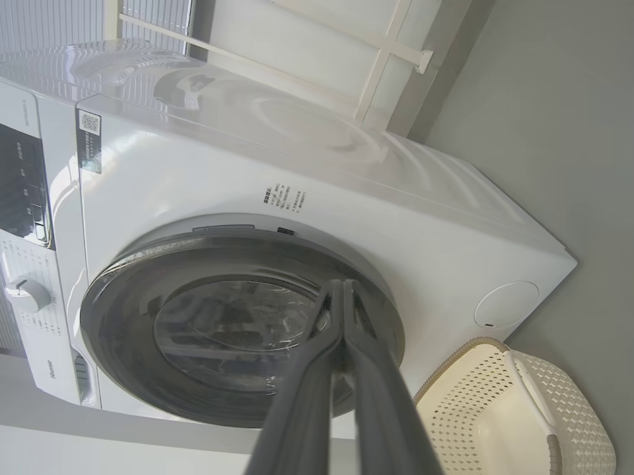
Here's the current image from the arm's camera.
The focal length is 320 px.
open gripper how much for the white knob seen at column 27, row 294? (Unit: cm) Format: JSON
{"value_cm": 5.2}
